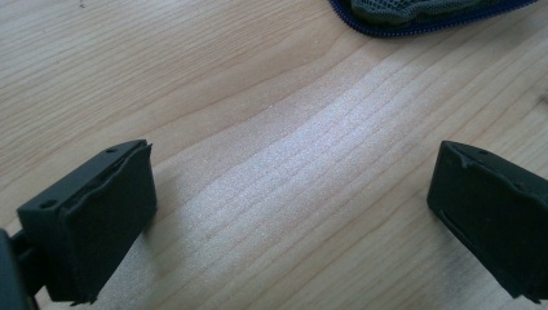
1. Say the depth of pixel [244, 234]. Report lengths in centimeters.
Roughly 9.3 cm
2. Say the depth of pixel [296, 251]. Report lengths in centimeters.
Roughly 9.1 cm
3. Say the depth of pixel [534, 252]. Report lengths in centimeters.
Roughly 5.6 cm
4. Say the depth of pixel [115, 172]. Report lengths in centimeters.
Roughly 6.8 cm
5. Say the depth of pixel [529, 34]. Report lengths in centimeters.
Roughly 12.7 cm
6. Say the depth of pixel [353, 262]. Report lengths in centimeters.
Roughly 9.0 cm
